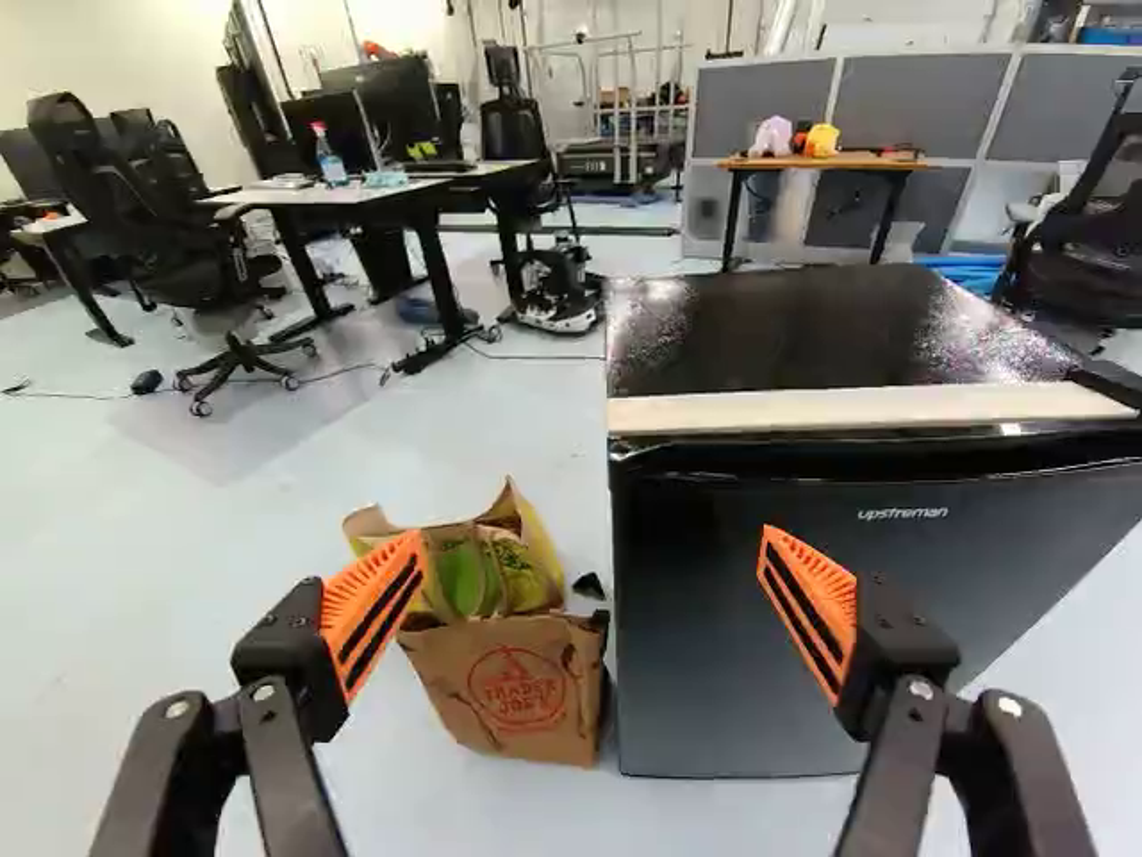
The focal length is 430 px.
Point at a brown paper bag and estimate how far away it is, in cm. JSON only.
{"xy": [518, 686], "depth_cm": 76.5}
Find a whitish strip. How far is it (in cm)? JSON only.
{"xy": [857, 409], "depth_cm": 33.8}
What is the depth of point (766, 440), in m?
0.317
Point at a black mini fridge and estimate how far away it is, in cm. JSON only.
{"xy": [705, 625], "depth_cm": 44.1}
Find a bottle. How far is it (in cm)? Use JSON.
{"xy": [331, 165], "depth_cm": 186.1}
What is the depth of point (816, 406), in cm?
34.6
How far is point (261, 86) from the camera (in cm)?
330.3
